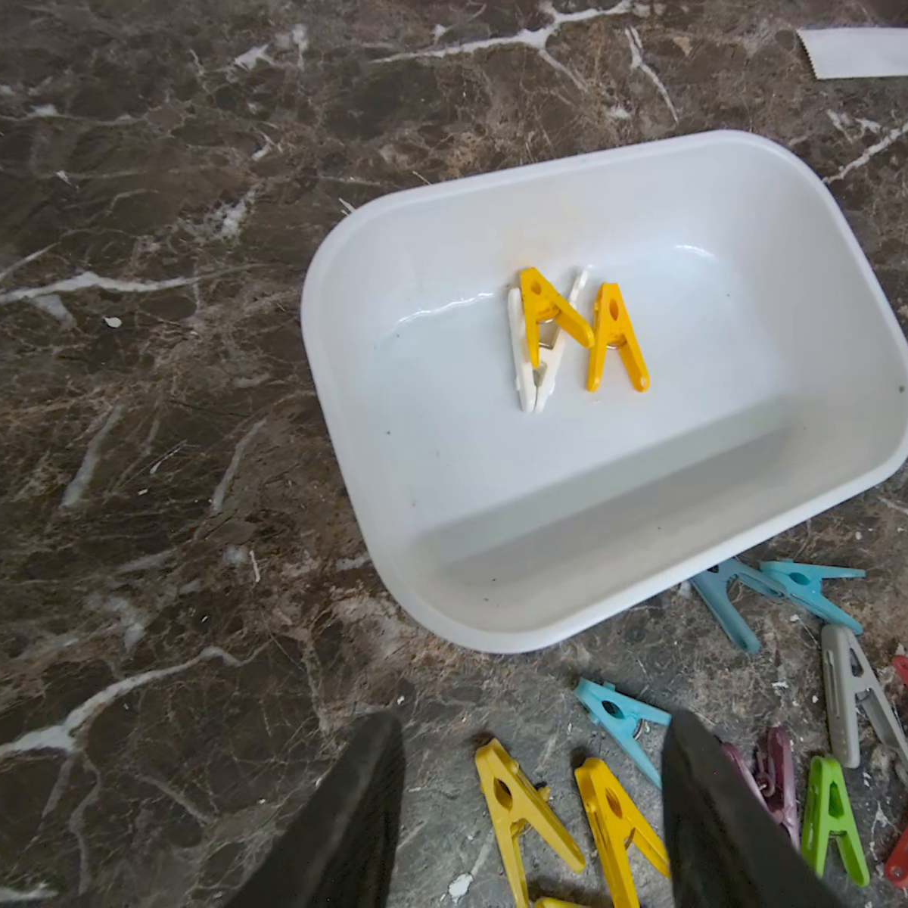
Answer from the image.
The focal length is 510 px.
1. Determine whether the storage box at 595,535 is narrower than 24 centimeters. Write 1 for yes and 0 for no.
1
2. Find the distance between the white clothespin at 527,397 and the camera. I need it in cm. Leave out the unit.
24.2
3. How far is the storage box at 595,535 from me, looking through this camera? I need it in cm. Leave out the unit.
24.1
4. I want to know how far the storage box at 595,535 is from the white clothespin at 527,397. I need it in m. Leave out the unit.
0.069
